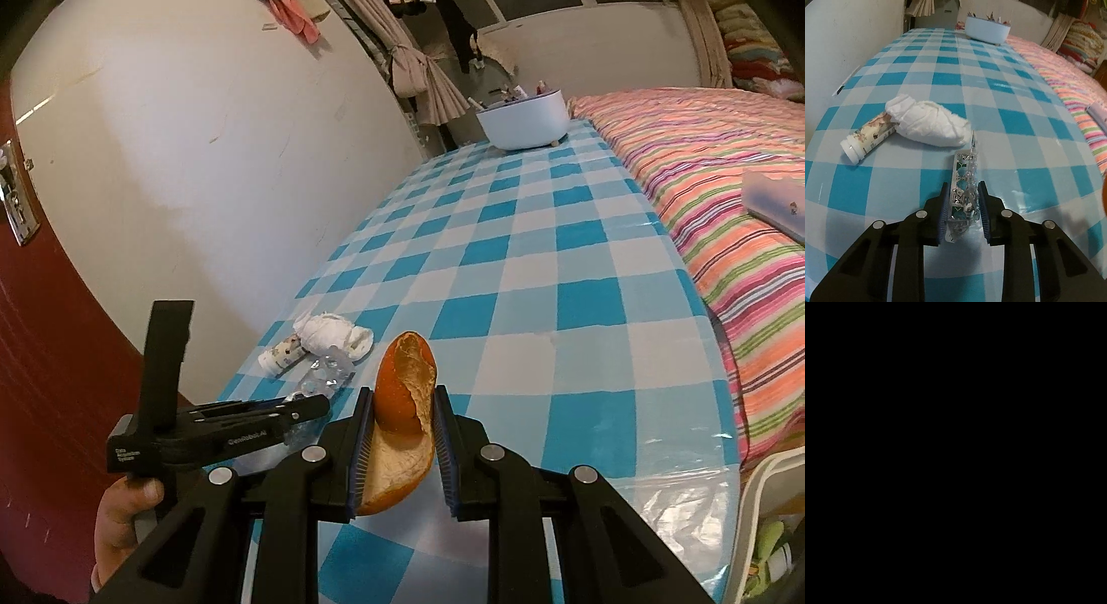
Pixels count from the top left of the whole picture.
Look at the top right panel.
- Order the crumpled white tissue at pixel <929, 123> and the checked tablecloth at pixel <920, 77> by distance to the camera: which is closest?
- The crumpled white tissue
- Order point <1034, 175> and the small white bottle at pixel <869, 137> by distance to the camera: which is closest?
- The small white bottle at pixel <869, 137>
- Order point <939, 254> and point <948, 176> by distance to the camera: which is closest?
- Point <939, 254>
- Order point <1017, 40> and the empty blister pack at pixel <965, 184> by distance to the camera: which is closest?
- The empty blister pack at pixel <965, 184>
